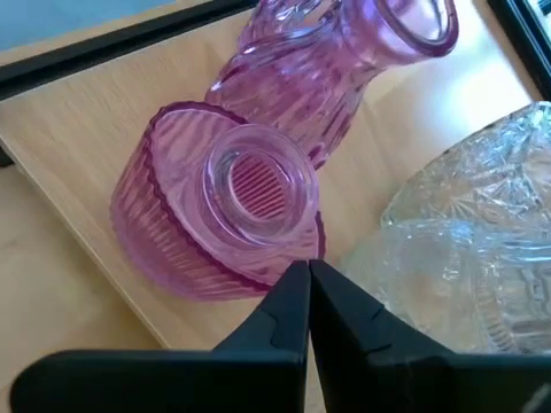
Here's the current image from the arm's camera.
How far is the point at x=38, y=83 located from the point at x=59, y=41 in cm? A rough figure will do.
3cm.

How far into the scene is the point at x=59, y=41, counting from the camera in cm? A rough figure will do.
18cm.

What is the depth value of the point at x=537, y=96 in cm? A rough figure will do.
53cm.

